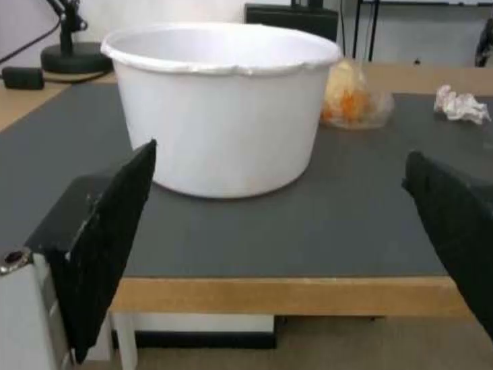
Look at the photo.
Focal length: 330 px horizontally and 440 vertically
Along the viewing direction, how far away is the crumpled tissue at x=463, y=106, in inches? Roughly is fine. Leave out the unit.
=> 18
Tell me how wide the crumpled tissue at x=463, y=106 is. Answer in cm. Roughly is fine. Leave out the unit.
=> 4
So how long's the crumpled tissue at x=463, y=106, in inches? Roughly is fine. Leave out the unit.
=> 3
